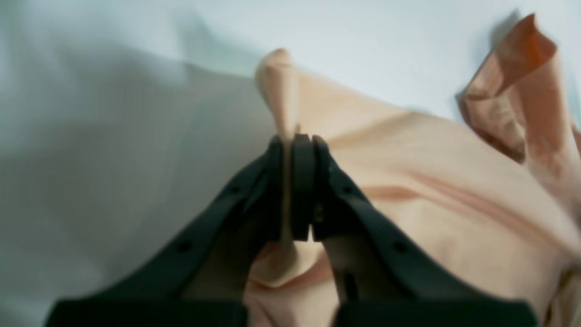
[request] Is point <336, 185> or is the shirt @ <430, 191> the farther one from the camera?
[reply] The shirt @ <430, 191>
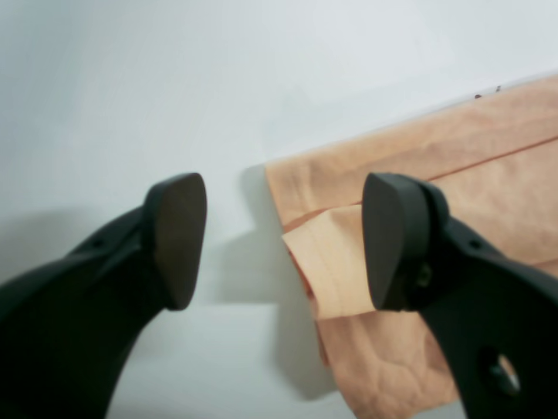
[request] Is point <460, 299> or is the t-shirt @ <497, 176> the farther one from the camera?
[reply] The t-shirt @ <497, 176>
